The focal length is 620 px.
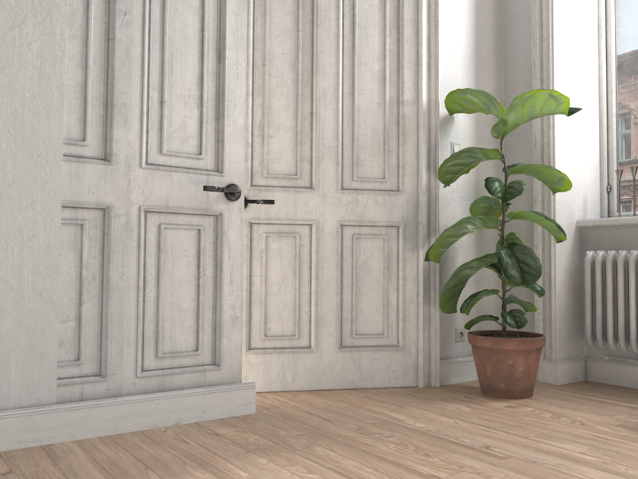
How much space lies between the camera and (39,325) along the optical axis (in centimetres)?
228

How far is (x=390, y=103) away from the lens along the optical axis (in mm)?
3427

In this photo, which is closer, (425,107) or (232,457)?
(232,457)

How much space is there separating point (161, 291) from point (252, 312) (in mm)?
732

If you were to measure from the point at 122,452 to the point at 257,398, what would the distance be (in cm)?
98

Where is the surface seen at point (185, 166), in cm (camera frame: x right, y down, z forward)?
(-58, -32, 267)

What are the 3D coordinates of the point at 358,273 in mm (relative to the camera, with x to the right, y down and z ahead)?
(216, 187, 3351)

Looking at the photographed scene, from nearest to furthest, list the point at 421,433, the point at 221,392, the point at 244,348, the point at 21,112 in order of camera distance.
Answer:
the point at 21,112 → the point at 421,433 → the point at 221,392 → the point at 244,348

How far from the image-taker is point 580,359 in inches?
141

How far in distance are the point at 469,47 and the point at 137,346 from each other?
2.57 meters

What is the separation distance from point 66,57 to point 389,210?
177cm

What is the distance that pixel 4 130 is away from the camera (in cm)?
224

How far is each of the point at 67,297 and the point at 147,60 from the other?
1.02 m

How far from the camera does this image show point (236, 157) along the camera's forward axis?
2.79 meters

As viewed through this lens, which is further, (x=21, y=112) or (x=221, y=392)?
(x=221, y=392)

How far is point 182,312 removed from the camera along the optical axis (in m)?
2.65

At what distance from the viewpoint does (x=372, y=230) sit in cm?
338

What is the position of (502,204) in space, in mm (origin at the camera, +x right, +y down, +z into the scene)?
(989, -189, 3309)

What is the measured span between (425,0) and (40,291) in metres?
2.54

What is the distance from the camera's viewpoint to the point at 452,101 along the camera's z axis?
136 inches

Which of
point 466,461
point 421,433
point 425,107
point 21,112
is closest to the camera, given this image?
point 466,461

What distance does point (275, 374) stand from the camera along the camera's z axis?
3.22 m

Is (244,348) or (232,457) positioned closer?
(232,457)
